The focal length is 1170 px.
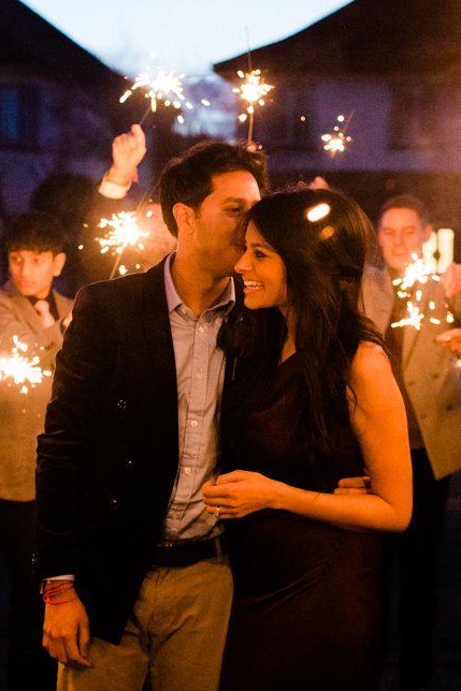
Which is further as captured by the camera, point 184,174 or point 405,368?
point 405,368

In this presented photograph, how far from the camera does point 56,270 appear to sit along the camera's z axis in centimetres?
546

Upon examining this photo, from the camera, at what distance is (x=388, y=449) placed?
3.39 m

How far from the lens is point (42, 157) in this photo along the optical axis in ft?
105

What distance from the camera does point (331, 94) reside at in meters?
29.7

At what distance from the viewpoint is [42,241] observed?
5.27 m

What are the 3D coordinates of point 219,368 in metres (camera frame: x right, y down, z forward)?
(-0.03, 0.07, 3.65)

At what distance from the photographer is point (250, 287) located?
349cm

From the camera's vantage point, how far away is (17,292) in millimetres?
5363

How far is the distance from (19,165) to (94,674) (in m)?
29.6

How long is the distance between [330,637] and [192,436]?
0.73m

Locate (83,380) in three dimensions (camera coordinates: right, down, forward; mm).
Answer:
(-446, 106, 3533)

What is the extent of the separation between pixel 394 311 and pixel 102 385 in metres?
2.55

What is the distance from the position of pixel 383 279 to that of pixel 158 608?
2.62 m

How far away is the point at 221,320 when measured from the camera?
3.73 meters

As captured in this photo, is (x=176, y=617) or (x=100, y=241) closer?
(x=176, y=617)

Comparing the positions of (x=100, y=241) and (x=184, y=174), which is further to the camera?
(x=100, y=241)

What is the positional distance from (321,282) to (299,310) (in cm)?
11

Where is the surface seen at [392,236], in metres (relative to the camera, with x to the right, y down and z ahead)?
(0.82, -0.55, 5.93)

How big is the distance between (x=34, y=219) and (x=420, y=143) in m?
25.3

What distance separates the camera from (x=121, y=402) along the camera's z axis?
11.5 ft
